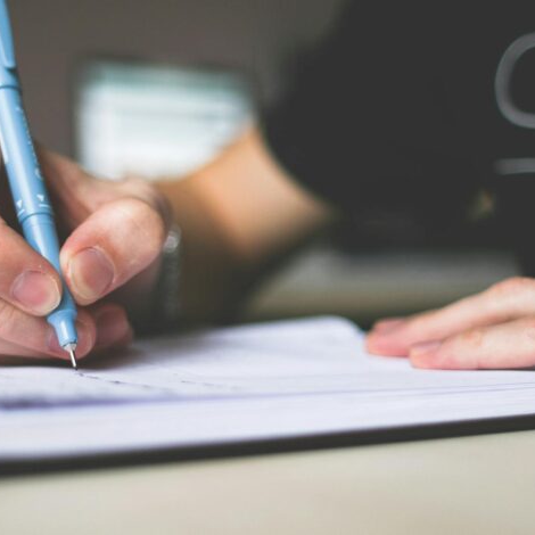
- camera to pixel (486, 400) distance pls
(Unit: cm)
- 25.7 centimetres.
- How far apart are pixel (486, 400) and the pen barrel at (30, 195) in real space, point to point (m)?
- 0.141 metres.
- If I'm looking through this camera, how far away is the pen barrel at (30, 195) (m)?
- 0.300 metres.
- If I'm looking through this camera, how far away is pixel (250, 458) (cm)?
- 23.1 centimetres.
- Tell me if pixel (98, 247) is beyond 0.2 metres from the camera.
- Yes.
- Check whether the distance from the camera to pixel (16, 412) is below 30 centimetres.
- Yes.
